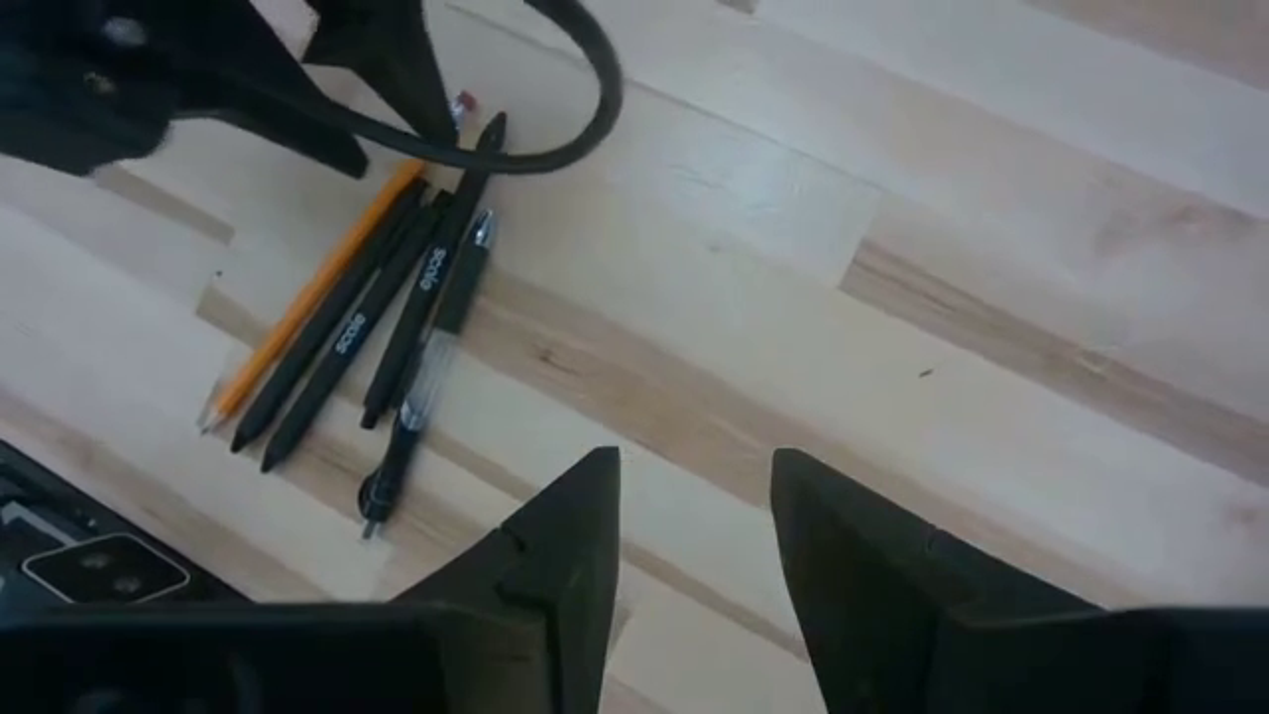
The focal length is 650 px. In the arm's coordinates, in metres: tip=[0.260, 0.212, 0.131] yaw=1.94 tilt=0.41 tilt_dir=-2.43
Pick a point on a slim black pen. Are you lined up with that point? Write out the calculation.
Slim black pen: pixel (389, 229)
Going straight down, the gripper lands at: (717, 415)
Offset right in the picture ≈ -0.140 m
Offset up in the picture ≈ 0.079 m
Picture right, in the arm's axes = (cos(yaw), sin(yaw)) = (cos(1.94), sin(1.94)) = (-0.361, 0.933)
Picture up, in the arm's axes = (-sin(yaw), cos(yaw)) = (-0.933, -0.361)
Move = offset right × picture right + offset up × picture up = -0.140 × (-0.361, 0.933) + 0.079 × (-0.933, -0.361) = (-0.023, -0.159) m
Goal = tip + move = (0.260, 0.212) + (-0.023, -0.159) = (0.237, 0.053) m
Length of the move = √((-0.023)² + (-0.159)²) = 0.161 m
Lined up (within 0.02 m)? 0.161 ≥ 0.02, so no
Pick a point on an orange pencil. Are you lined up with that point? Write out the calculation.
Orange pencil: pixel (240, 387)
Going straight down, the gripper lands at: (717, 415)
Offset right in the picture ≈ -0.212 m
Offset up in the picture ≈ 0.010 m
Picture right, in the arm's axes = (cos(yaw), sin(yaw)) = (cos(1.94), sin(1.94)) = (-0.361, 0.933)
Picture up, in the arm's axes = (-sin(yaw), cos(yaw)) = (-0.933, -0.361)
Move = offset right × picture right + offset up × picture up = -0.212 × (-0.361, 0.933) + 0.010 × (-0.933, -0.361) = (0.067, -0.201) m
Goal = tip + move = (0.260, 0.212) + (0.067, -0.201) = (0.327, 0.011) m
Length of the move = √(0.067² + (-0.201)²) = 0.212 m
Lined up (within 0.02 m)? 0.212 ≥ 0.02, so no
